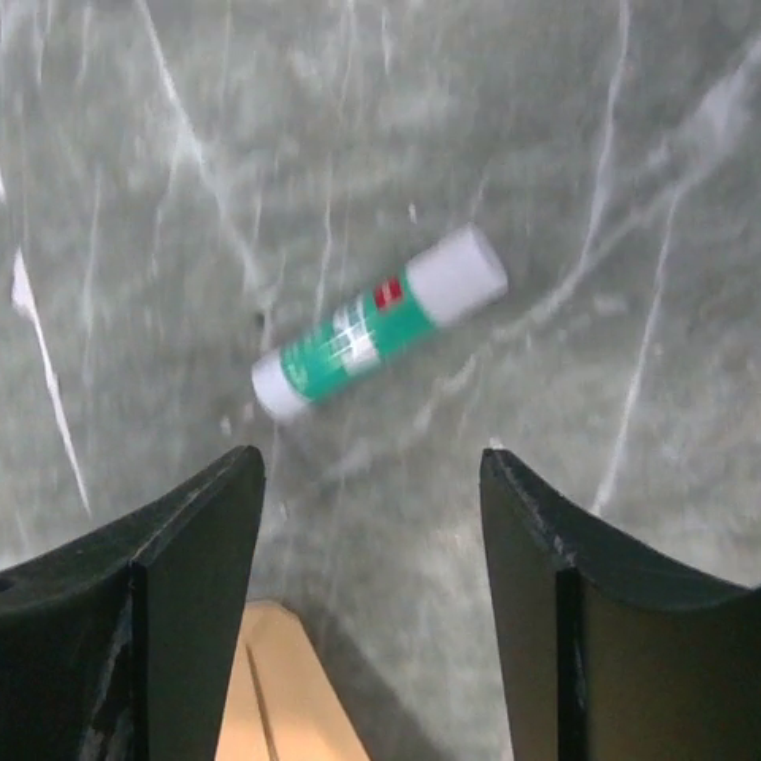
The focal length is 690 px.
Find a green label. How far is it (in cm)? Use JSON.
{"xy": [373, 328], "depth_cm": 19.5}
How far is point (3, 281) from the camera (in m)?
0.251
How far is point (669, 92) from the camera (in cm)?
17.7
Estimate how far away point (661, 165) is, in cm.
18.1
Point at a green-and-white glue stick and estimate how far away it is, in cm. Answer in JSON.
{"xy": [452, 278], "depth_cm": 18.6}
